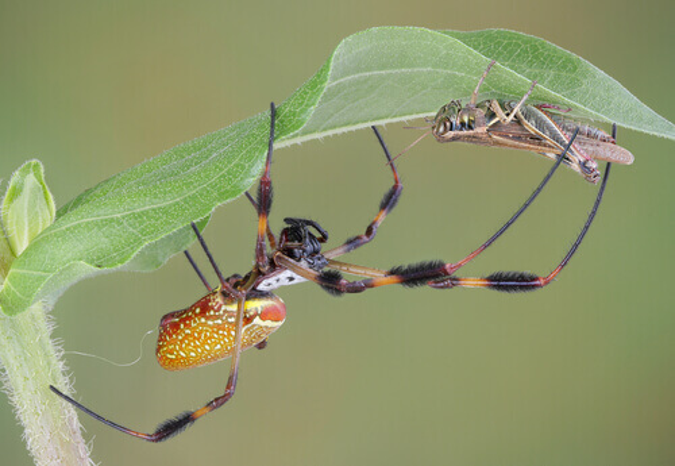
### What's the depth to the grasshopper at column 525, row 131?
17.9cm.

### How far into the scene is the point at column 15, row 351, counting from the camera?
15.9cm.

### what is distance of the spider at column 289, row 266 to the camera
19.3cm.

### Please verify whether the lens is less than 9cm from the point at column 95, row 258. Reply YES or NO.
NO.

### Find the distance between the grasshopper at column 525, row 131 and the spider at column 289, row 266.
4.4cm.

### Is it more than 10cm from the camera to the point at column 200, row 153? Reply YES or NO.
YES.

